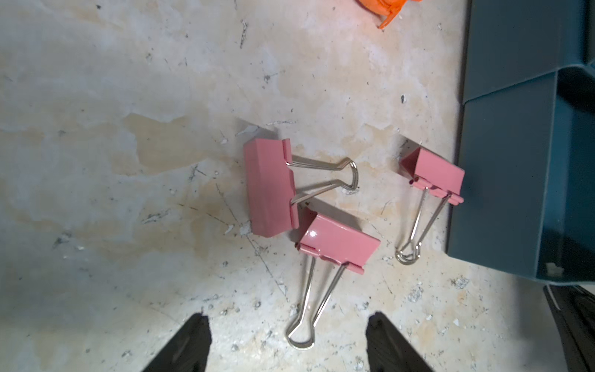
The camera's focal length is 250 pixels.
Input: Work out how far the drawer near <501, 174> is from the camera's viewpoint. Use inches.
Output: Approx. 7.4 inches.
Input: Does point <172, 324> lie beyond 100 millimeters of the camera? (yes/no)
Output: Yes.
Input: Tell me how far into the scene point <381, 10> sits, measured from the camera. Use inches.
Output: Approx. 6.9 inches.
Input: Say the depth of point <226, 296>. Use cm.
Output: Approx. 14.4 centimeters.
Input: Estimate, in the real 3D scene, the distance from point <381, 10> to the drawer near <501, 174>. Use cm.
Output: Approx. 14.3 centimeters.
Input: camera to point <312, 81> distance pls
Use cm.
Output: Approx. 16.9 centimeters.
